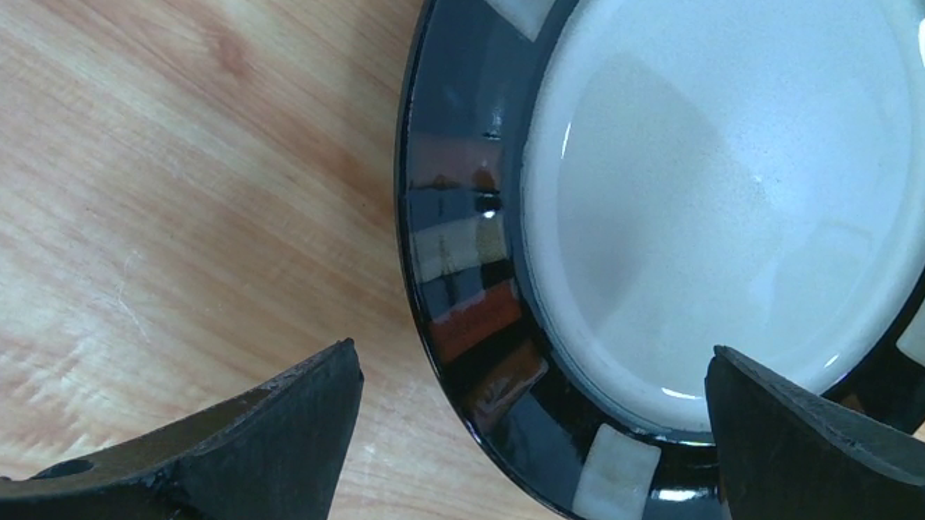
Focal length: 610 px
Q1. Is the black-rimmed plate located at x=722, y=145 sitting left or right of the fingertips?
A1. right

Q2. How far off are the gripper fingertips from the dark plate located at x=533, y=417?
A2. approx. 0.019 meters

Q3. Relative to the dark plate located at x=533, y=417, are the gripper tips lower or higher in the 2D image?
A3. higher

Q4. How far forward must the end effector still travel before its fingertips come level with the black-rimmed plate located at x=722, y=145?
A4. approx. 0.062 meters

